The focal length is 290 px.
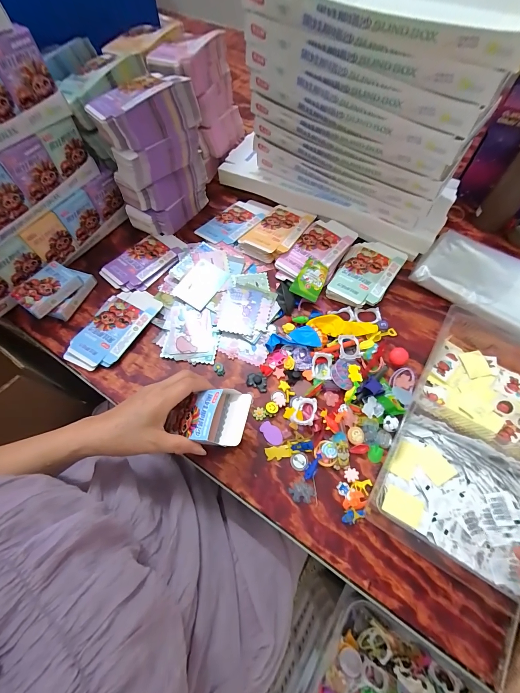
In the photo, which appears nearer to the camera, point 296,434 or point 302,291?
point 296,434

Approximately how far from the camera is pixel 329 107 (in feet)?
1.39

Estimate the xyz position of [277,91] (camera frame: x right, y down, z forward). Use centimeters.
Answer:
(2.7, -40.3, 45.6)

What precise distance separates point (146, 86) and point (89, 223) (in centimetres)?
24.3

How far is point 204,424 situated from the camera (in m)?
0.34

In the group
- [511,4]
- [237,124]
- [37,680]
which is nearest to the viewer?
[37,680]

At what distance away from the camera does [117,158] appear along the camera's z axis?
0.47m

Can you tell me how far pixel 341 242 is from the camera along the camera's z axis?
538 mm

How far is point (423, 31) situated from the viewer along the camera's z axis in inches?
12.09

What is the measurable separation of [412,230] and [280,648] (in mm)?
664

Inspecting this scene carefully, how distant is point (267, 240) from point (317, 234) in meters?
0.10

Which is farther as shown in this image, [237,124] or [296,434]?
[237,124]

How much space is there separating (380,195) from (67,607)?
613 millimetres

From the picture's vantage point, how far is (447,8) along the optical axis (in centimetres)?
37.2

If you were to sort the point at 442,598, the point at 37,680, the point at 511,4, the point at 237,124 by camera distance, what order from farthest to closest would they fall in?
1. the point at 237,124
2. the point at 511,4
3. the point at 442,598
4. the point at 37,680

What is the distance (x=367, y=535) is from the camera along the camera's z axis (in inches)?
13.94

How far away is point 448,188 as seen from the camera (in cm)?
53.2

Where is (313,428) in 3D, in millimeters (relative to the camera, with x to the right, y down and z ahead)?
(74, 114, 400)

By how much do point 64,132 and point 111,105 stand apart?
0.09 meters

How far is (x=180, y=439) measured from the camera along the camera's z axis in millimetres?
344

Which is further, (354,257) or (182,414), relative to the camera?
(354,257)

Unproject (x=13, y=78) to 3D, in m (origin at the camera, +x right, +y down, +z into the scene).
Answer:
(-0.315, -0.344, 0.369)

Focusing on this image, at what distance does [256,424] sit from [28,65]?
0.56 metres
